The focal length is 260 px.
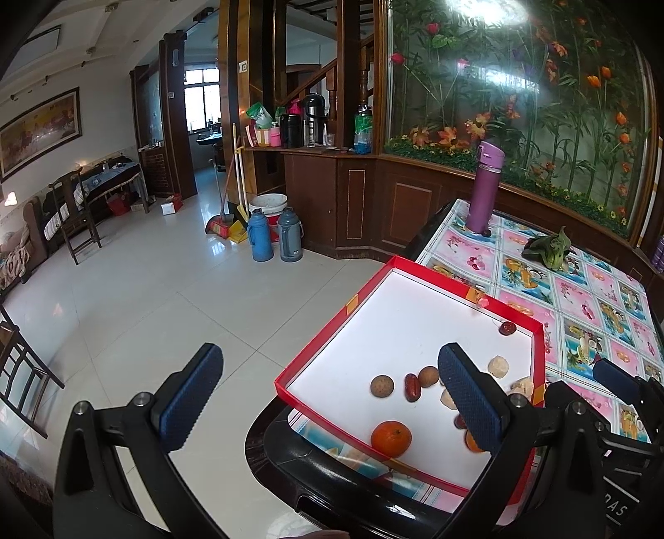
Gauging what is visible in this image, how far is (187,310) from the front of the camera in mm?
1332

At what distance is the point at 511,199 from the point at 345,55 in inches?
49.26

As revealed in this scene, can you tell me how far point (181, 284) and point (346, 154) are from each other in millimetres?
1343

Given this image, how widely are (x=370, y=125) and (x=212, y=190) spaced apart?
2.640 metres

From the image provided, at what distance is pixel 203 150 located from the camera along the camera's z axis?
353.5cm

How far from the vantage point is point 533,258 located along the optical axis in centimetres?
44.5

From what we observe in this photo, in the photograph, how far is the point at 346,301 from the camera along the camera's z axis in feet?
4.725

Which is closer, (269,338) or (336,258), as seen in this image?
(269,338)

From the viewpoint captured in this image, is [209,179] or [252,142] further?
[209,179]

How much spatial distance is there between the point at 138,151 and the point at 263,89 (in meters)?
3.152

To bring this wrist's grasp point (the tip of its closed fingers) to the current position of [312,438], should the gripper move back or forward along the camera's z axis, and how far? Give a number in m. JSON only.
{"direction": "forward", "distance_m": 0.063}

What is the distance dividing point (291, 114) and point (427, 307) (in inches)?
62.15

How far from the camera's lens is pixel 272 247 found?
181.2cm

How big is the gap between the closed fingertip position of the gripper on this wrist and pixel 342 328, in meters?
0.167

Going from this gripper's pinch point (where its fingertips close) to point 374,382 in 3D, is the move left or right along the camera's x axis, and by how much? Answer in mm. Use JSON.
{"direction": "right", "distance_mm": 42}

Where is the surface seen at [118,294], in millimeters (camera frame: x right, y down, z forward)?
(-1555, 155, 1402)

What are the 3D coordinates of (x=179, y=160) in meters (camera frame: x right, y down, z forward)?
(-1.963, -1.479, 2.688)

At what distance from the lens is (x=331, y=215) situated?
1590mm

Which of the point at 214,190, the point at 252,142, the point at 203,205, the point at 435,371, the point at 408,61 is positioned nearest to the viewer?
the point at 435,371

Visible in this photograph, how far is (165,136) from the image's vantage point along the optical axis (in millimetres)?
2457

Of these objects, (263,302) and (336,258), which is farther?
(336,258)

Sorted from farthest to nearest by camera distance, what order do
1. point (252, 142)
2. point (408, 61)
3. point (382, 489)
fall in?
point (252, 142), point (408, 61), point (382, 489)

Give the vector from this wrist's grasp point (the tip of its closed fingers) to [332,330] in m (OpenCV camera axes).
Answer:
(0.004, 0.028, 0.143)

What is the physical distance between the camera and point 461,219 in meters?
0.589

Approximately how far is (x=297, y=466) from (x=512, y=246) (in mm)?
621

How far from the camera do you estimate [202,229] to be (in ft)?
7.125

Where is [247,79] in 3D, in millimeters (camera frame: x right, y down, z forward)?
(-606, -1431, 1406)
